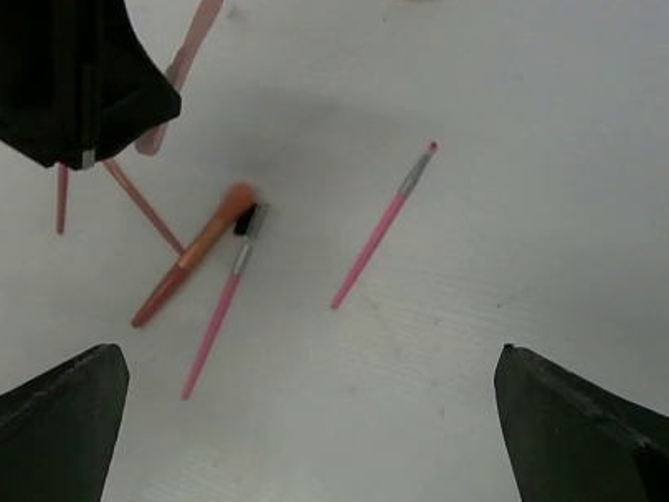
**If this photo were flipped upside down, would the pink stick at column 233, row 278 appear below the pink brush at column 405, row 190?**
no

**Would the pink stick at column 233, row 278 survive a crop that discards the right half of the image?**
yes

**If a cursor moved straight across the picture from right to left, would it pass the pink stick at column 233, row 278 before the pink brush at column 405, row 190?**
no

